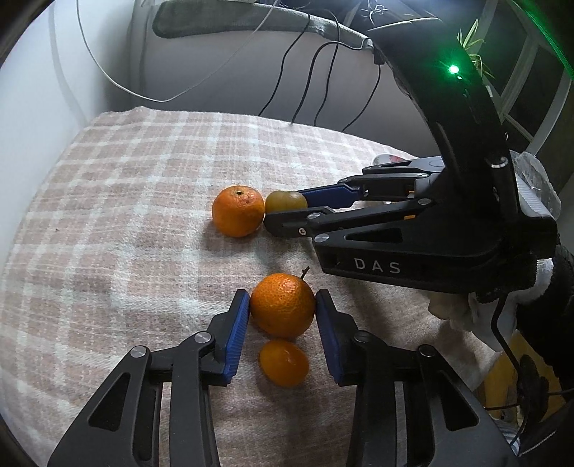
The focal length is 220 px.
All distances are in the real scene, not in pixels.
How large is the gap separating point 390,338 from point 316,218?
109 millimetres

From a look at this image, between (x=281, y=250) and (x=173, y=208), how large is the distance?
9.4 cm

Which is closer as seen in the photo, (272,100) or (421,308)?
(421,308)

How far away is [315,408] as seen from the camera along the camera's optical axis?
101 mm

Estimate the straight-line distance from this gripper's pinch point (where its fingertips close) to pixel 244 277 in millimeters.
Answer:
30

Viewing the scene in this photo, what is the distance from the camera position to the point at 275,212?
15.4 centimetres

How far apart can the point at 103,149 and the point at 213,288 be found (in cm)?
22.1

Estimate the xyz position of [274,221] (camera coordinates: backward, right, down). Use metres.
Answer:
(-0.152, -0.006, -0.012)

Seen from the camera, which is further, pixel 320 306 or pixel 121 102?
pixel 121 102

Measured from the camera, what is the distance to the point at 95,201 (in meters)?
0.142

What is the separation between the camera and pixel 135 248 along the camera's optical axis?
0.432 ft

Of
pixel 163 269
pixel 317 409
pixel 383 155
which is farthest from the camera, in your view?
pixel 383 155

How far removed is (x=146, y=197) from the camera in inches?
6.30

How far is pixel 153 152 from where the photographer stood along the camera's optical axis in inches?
7.68

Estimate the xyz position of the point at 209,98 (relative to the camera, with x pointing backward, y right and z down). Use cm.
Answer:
(-36.8, -15.1, -28.7)

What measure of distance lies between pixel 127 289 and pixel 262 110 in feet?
1.374

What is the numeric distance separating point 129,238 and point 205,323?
8.6 cm

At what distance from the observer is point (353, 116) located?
447mm

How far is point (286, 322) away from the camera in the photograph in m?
0.107

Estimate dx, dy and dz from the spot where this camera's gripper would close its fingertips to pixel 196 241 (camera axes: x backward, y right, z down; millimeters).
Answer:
(-20, -62, -33)

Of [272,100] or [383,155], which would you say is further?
[272,100]

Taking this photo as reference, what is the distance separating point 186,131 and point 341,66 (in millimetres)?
347

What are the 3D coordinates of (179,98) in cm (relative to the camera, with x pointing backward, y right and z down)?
(-35.2, -21.3, -28.9)

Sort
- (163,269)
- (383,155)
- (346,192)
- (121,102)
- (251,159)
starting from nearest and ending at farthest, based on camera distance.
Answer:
(163,269)
(346,192)
(251,159)
(383,155)
(121,102)

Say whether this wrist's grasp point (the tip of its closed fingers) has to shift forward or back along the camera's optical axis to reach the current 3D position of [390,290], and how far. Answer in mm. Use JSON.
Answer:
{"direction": "forward", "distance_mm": 37}

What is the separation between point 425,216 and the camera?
0.079 m

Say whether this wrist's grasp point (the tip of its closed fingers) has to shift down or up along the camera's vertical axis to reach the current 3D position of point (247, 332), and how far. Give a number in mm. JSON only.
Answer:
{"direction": "down", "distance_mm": 21}
